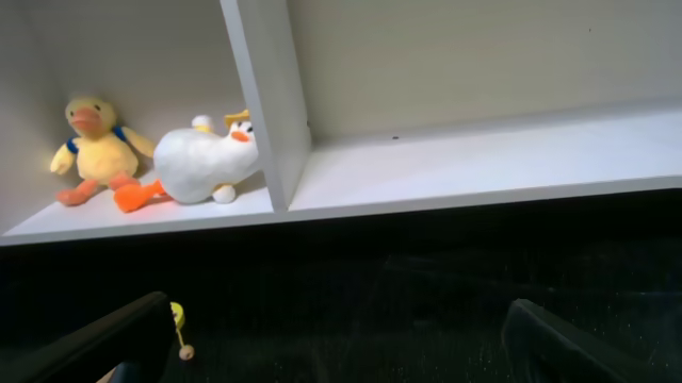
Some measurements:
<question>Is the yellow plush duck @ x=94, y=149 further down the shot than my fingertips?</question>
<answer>No.</answer>
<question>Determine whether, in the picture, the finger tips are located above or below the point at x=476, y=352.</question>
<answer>The finger tips appear above the point at x=476, y=352 in the picture.</answer>
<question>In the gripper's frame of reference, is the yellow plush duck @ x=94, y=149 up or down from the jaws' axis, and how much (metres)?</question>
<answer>In the gripper's frame, the vertical correction needed to align with the yellow plush duck @ x=94, y=149 is 0.075 metres down.</answer>
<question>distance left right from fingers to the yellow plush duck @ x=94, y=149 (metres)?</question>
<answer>For the yellow plush duck @ x=94, y=149: 0.299 metres left.</answer>
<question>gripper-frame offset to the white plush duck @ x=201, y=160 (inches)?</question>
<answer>The fingertips will meet the white plush duck @ x=201, y=160 after a gripper-frame move of 5.3 inches left, 2.1 inches down and 9.1 inches forward.</answer>
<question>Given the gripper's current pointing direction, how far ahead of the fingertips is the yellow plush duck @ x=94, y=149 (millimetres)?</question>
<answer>It's 311 millimetres.</answer>
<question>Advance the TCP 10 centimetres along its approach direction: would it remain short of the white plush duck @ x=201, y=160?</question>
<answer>Yes.</answer>
